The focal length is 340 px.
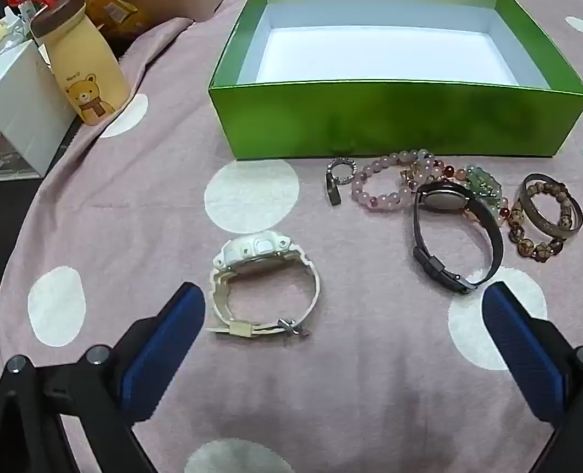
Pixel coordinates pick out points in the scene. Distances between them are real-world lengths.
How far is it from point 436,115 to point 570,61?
294 millimetres

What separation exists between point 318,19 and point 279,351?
0.341 metres

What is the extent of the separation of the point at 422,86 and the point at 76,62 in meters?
0.313

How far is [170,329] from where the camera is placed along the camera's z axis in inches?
3.63

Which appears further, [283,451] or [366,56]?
[366,56]

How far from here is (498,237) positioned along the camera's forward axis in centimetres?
18.5

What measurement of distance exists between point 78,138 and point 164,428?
0.946 ft

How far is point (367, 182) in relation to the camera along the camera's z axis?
0.238 m

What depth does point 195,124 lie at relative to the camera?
288 mm

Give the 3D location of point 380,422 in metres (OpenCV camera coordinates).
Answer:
(0.045, 0.108, 0.167)

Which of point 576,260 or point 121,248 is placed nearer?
point 576,260

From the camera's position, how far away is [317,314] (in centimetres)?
20.1

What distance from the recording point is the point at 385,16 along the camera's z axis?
310mm

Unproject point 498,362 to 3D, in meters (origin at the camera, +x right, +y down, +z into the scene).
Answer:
(0.120, 0.082, 0.167)

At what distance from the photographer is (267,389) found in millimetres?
185

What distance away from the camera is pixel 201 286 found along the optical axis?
0.219m

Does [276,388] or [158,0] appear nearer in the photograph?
[276,388]

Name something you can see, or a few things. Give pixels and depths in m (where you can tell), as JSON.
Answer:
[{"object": "pink beaded bracelet", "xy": [387, 183]}, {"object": "white plastic strap watch", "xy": [263, 284], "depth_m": 0.214}, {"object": "black strap watch", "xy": [453, 235], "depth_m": 0.209}, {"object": "small dark ring", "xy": [335, 191]}]
